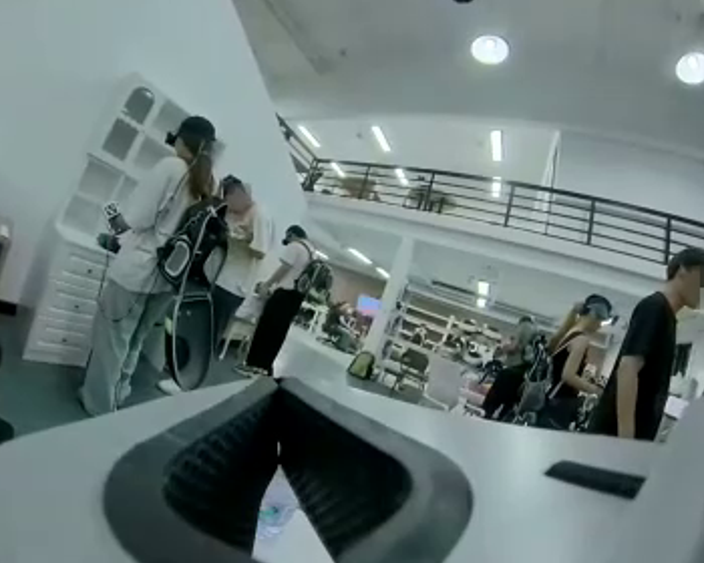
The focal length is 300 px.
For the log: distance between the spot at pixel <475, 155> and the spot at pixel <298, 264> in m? 5.76 metres.
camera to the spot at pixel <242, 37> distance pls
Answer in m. 2.07 metres.
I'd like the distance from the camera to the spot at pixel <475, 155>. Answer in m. 6.67 metres.
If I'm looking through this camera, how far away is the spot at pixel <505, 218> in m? 4.67 metres.
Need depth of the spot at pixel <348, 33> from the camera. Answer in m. 4.77 metres.
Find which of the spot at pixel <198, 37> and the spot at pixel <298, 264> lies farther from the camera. The spot at pixel <298, 264>.
